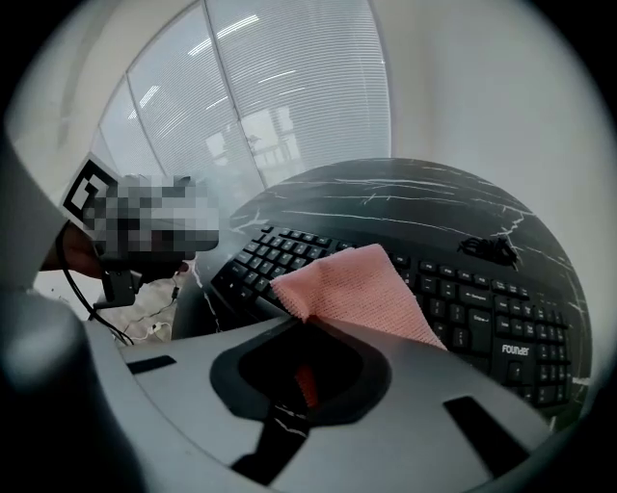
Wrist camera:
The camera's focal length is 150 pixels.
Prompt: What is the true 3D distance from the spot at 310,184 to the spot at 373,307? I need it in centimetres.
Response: 34.6 cm

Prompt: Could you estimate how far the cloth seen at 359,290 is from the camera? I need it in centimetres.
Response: 11.4 cm

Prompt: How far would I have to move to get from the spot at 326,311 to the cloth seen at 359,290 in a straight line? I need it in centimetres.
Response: 3.2 cm

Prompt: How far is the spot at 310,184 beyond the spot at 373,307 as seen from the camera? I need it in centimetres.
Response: 26.7 cm

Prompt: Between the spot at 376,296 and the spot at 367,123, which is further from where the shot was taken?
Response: the spot at 367,123

